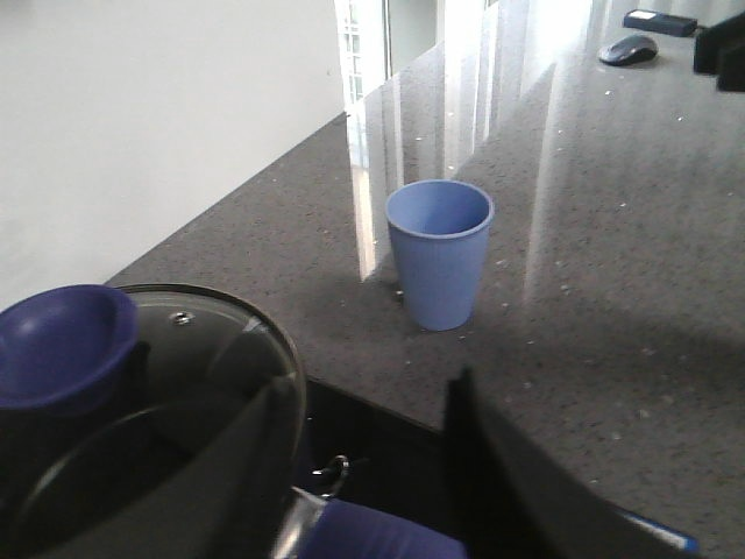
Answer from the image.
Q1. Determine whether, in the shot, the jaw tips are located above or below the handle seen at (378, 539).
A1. above

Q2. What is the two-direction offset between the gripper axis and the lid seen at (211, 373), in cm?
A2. left: 7.2, then down: 7.0

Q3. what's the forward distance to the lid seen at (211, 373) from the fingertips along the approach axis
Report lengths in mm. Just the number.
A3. 131

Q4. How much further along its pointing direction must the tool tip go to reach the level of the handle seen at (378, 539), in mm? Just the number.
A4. 52

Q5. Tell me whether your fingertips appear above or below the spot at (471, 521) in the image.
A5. above

